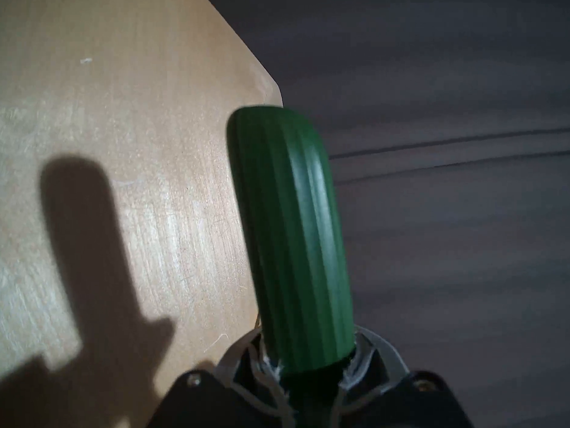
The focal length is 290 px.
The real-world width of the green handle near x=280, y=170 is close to 0.028 m.
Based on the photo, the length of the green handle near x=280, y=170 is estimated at 0.079 m.
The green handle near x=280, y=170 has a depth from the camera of 0.079 m.
